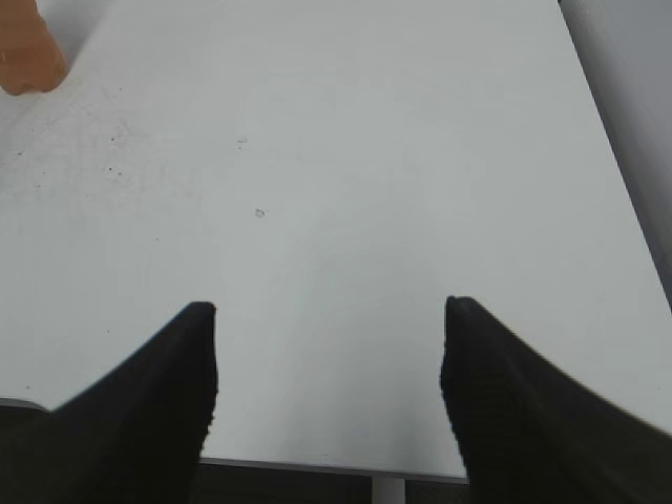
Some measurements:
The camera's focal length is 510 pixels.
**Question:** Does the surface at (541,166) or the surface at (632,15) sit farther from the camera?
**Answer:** The surface at (632,15).

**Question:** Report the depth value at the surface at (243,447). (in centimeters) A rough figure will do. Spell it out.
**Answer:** Thirty centimetres.

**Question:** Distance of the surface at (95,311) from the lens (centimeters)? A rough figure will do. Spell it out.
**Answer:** Thirty-five centimetres.

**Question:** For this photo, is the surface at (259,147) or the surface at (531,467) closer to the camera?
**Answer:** The surface at (531,467).

